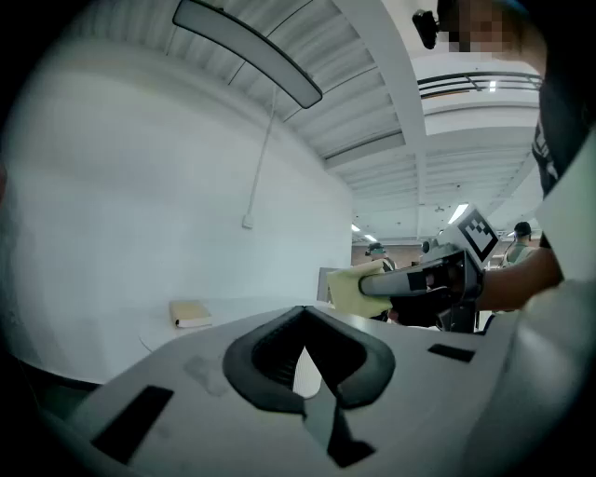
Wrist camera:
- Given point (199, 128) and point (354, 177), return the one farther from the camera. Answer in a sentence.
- That's point (354, 177).
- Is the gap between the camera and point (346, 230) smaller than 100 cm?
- No
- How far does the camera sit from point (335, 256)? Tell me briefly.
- Close to 200 cm.
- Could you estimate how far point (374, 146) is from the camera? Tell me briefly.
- 146 cm or so.
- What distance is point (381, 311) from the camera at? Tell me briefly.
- 15 cm from the camera.
